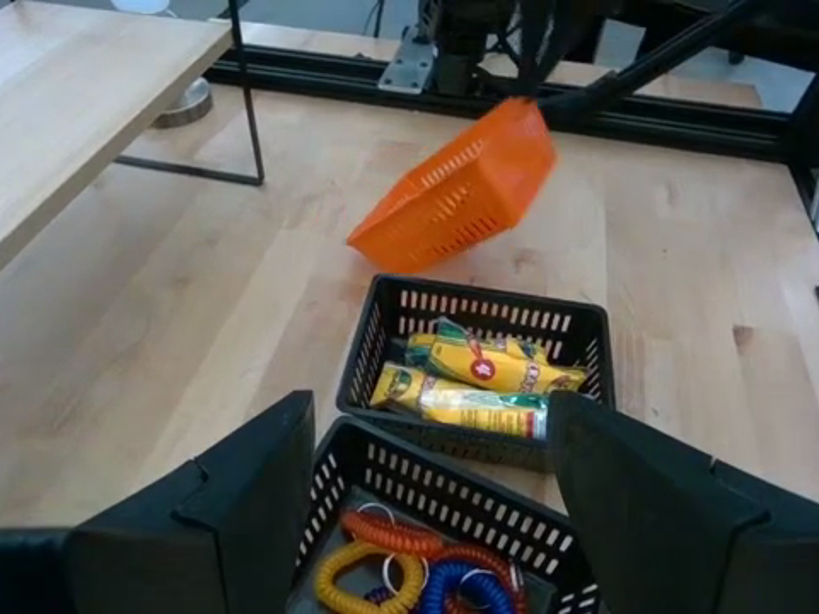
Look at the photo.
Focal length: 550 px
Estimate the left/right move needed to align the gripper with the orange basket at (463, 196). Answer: Right by 4.4 centimetres
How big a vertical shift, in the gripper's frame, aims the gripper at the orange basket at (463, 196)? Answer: Up by 0.3 centimetres
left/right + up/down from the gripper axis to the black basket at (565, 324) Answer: Right by 11.5 centimetres; down by 7.9 centimetres
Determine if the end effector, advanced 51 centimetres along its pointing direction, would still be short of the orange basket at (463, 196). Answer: No
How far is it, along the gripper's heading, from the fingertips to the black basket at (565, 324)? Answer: Approximately 25.0 centimetres
